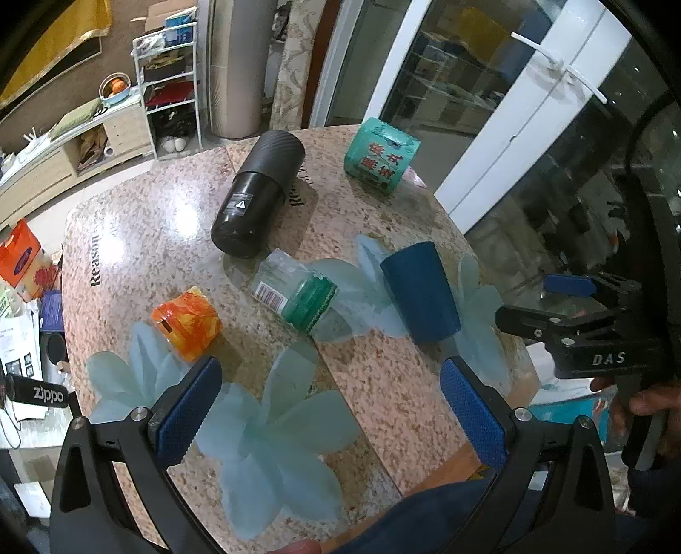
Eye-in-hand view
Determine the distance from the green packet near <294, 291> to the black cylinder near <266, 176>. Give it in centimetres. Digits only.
14.6
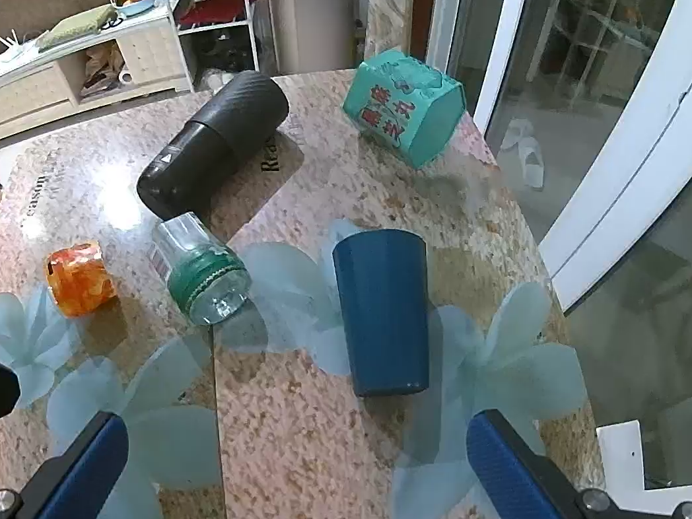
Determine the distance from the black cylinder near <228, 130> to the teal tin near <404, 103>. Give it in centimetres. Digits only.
15.9
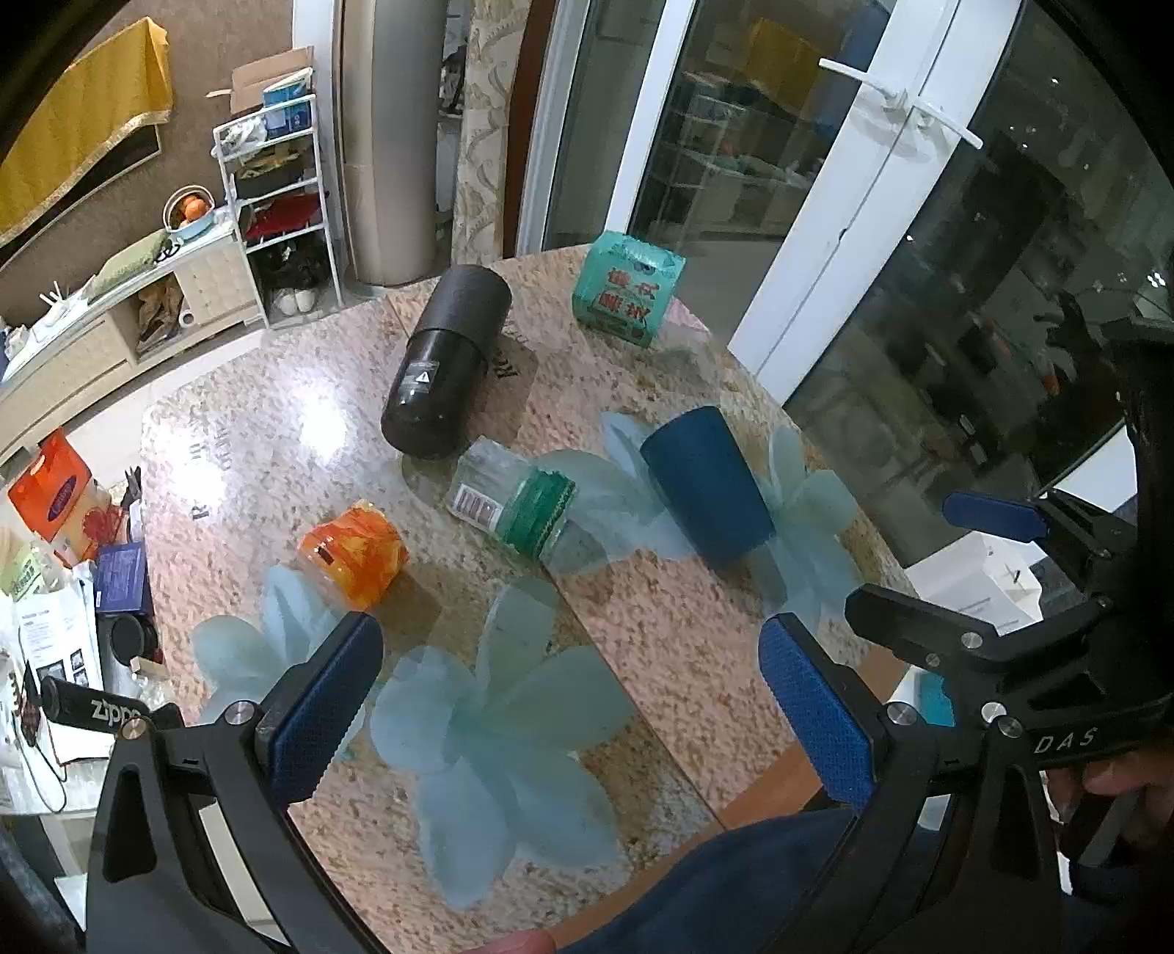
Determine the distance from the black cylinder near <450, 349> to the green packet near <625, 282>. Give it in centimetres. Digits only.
18.6
